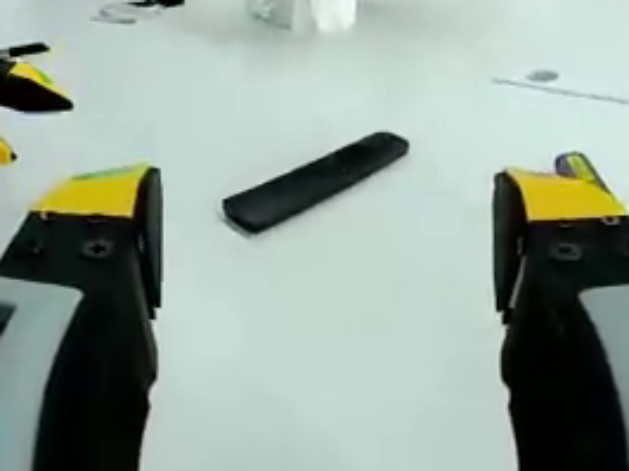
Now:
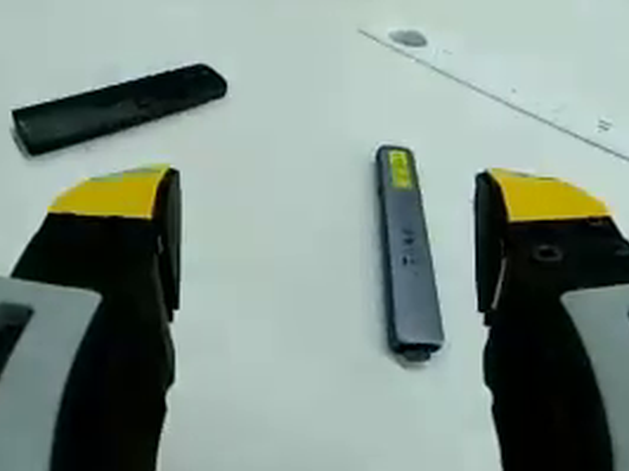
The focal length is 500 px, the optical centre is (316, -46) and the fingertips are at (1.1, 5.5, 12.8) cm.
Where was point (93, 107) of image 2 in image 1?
[298, 183]
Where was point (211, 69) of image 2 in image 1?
[390, 134]
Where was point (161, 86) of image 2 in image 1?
[353, 155]
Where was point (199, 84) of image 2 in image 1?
[385, 147]
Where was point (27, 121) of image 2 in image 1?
[237, 206]
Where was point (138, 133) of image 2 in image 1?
[343, 196]
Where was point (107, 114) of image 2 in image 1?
[314, 186]
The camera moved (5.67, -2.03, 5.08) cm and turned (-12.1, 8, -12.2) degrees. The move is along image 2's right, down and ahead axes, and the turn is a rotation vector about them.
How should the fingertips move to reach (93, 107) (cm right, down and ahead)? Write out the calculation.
Same point in image 1: (298, 183)
Lens distortion: too large to triangulate
Depth ≈ 27.8 cm
Right of the camera ≈ -13.9 cm
Down from the camera ≈ 9.5 cm
Offset = (right, down, depth) - fingertips = (-13.9, 9.5, 27.8) - (1.1, 5.5, 12.8) = (-15.0, 4.0, 15.0) cm
Between the fingers? no
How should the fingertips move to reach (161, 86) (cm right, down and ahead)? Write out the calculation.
Same point in image 1: (353, 155)
Lens distortion: too large to triangulate
Depth ≈ 31.7 cm
Right of the camera ≈ -10.4 cm
Down from the camera ≈ 8.9 cm
Offset = (right, down, depth) - fingertips = (-10.4, 8.9, 31.7) - (1.1, 5.5, 12.8) = (-11.5, 3.4, 18.9) cm
Between the fingers? no
